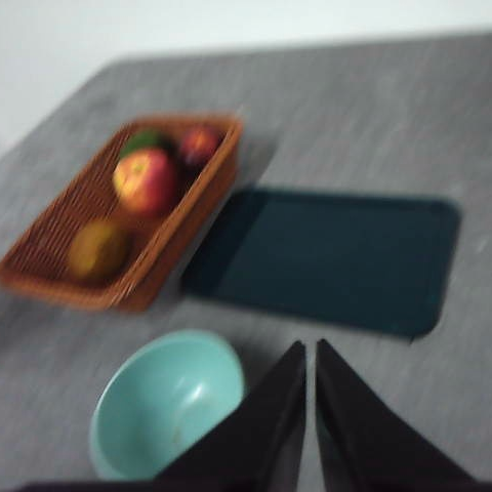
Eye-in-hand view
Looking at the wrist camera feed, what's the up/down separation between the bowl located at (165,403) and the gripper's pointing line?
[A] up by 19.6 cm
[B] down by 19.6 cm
B
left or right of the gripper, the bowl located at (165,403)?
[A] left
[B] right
A
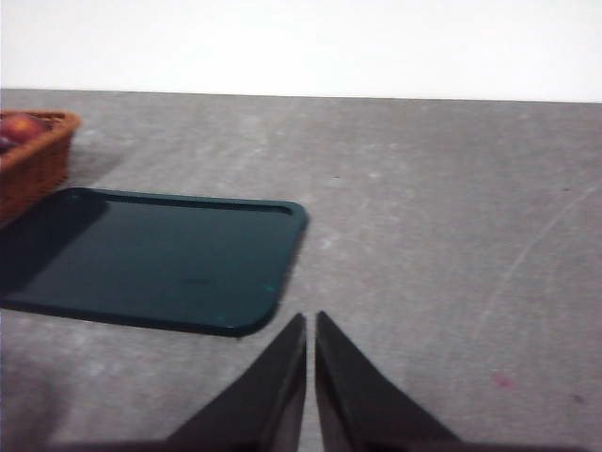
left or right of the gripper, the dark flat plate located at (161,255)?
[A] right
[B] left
B
